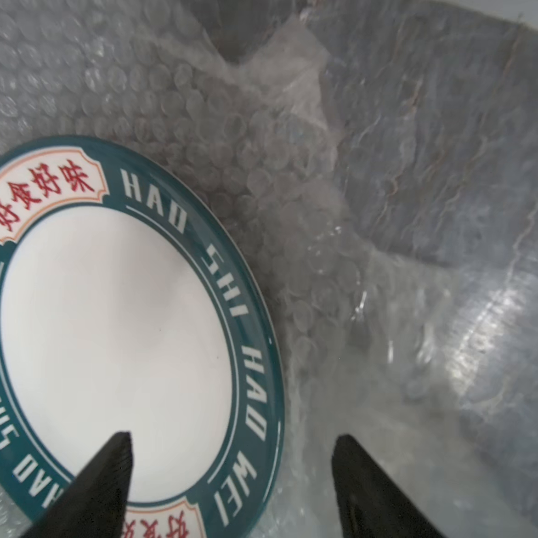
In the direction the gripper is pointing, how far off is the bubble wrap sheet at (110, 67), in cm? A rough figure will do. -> 10 cm
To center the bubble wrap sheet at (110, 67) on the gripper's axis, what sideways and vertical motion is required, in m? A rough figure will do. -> 0.06 m left, 0.10 m up
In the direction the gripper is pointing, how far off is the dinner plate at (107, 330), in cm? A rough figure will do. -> 7 cm
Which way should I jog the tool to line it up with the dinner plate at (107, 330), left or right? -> left
